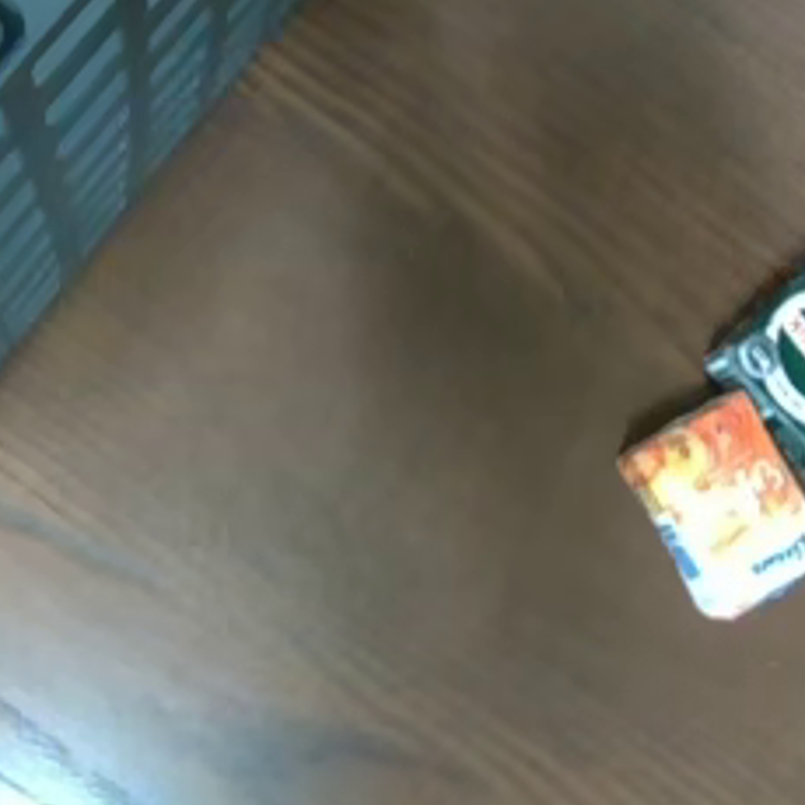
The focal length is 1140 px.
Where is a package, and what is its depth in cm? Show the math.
Pixel: (712, 477)
Edges: (677, 421), (776, 594)
Apparent size = sqrt((776 - 677)^2 + (594 - 421)^2) = 199 px
True size: about 7.6 cm
Depth = focal length * true size / apparent size = 1140 * 7.6 / 199 = 43.5 cm
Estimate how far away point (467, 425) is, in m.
0.45
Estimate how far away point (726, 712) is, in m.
0.45
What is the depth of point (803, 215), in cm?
48.2
